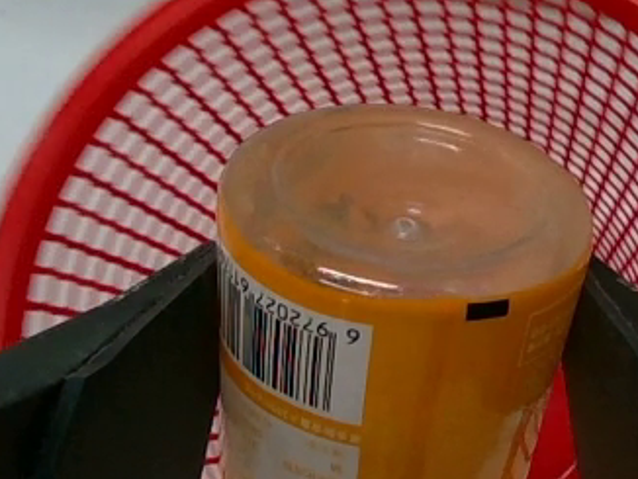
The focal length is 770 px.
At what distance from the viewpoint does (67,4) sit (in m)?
0.568

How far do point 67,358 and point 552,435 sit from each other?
10.81 inches

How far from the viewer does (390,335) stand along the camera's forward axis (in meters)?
0.099

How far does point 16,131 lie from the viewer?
21.62 inches

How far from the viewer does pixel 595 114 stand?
10.74 inches

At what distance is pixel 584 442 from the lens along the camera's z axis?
0.118 meters

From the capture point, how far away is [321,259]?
0.102 m

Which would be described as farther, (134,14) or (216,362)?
(134,14)

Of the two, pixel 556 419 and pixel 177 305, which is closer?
pixel 177 305

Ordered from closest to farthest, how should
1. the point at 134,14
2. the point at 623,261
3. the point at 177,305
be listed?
the point at 177,305 → the point at 623,261 → the point at 134,14

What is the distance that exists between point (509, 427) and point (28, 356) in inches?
2.62

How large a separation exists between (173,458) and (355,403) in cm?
3.0

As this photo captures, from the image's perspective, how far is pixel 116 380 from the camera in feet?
0.317

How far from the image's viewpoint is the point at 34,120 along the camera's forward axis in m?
0.548

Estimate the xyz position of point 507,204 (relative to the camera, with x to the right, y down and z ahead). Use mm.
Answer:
(30, -6, 118)

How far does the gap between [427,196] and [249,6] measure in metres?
0.177

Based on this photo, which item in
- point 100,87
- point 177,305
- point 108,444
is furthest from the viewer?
point 100,87

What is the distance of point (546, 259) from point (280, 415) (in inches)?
1.73

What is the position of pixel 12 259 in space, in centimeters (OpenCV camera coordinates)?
(-9.4, 0.6, 25.4)

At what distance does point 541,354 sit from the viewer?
110 mm

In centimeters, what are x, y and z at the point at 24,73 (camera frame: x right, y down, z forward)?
(-20.4, -11.8, 56.2)

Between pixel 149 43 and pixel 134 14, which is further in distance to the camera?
pixel 134 14

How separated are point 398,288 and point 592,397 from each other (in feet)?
0.122
